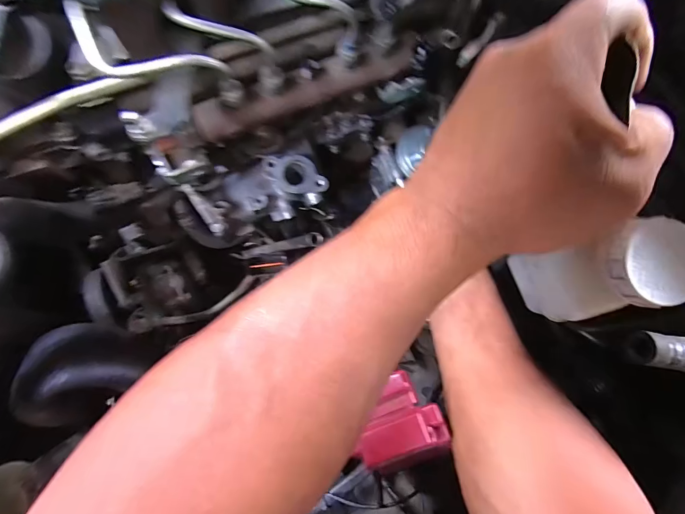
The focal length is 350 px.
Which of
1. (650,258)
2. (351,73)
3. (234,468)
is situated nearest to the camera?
(234,468)

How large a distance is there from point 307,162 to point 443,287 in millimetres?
281

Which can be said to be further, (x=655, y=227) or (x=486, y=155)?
(x=655, y=227)

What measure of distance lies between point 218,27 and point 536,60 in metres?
0.21

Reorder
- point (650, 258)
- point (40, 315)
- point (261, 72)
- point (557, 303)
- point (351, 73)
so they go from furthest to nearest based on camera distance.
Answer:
point (40, 315)
point (351, 73)
point (261, 72)
point (557, 303)
point (650, 258)

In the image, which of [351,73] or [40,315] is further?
[40,315]

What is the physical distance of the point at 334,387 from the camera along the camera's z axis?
0.14 metres

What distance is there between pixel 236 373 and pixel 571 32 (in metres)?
0.18

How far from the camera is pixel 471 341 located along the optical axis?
0.30m

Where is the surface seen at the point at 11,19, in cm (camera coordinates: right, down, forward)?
(-21.8, -15.6, 22.9)

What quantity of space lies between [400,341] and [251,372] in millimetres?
65

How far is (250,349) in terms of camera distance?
0.471 feet

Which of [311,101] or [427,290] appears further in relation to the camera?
[311,101]

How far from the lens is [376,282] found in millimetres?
144

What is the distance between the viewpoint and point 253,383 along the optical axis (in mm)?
137

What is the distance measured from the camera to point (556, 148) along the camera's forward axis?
0.13 metres

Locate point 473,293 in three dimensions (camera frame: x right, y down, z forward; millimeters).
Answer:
(120, 33, 319)

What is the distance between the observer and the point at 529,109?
0.436 ft

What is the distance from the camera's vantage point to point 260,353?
0.14 meters

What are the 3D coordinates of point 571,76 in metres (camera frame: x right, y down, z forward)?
(0.083, -0.066, 0.127)

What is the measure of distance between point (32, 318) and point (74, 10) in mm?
341

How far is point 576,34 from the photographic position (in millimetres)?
130

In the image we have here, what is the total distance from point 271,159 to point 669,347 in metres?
0.35
